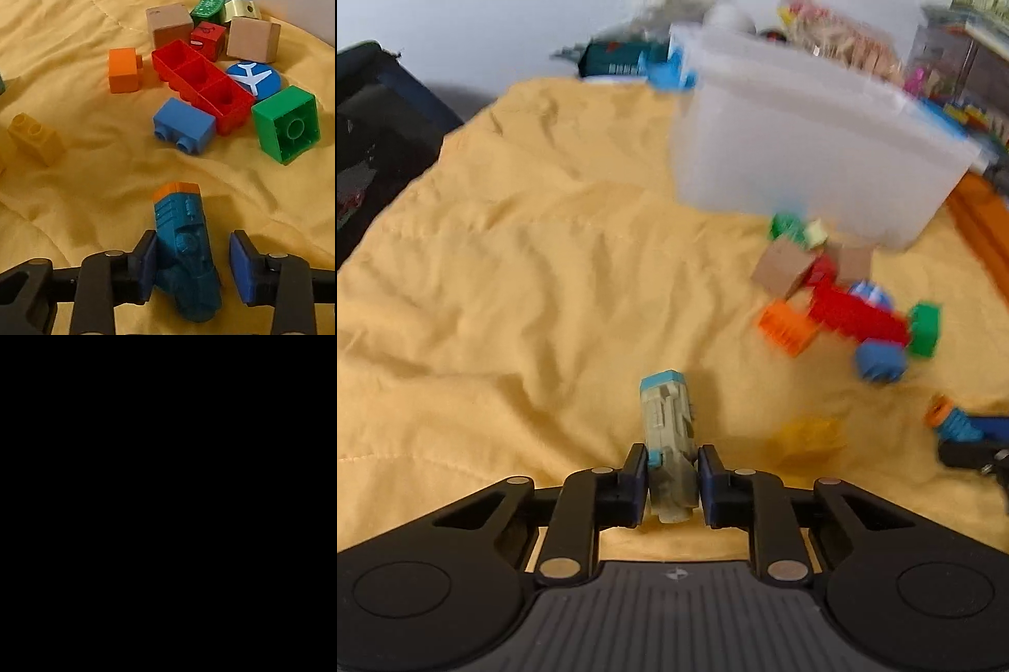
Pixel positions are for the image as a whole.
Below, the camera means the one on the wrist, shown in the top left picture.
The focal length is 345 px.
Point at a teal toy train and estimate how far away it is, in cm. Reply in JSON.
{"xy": [188, 256], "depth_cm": 12.0}
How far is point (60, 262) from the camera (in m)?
0.149
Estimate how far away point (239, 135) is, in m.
0.197
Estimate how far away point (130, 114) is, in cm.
20.6
